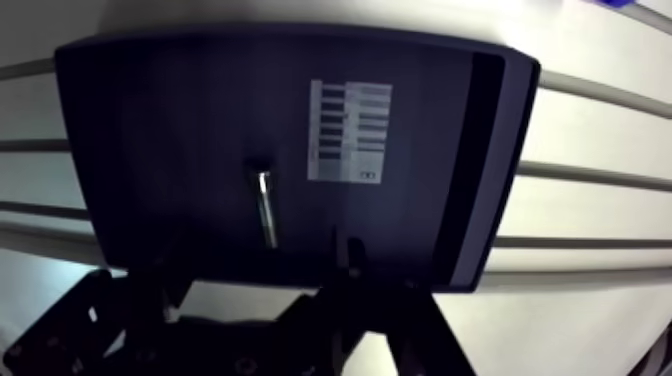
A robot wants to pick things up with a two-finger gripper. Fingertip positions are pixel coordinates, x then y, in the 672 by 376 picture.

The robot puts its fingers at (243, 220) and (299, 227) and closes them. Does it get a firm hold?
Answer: Yes

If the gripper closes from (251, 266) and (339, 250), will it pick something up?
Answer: No

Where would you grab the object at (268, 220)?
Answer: [[239, 201], [300, 204]]

